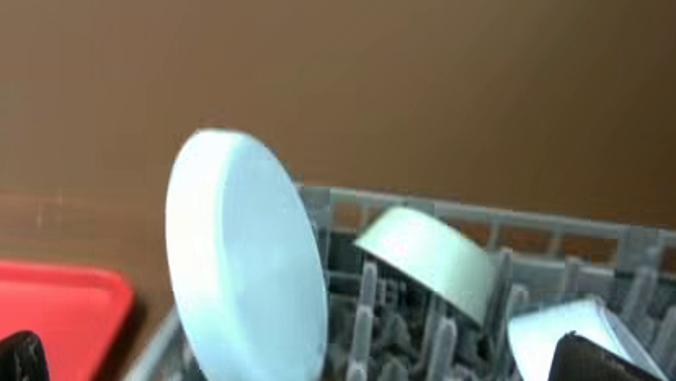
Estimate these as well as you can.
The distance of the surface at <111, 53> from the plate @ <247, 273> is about 41.7 cm.
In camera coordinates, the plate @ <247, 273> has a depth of 28.3 cm.
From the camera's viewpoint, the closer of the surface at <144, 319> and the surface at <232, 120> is the surface at <144, 319>.
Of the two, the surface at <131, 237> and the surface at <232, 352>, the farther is the surface at <131, 237>.
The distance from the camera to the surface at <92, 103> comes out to 60.6 cm.
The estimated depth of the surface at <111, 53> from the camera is 58.2 cm.
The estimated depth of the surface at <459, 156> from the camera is 63.6 cm.
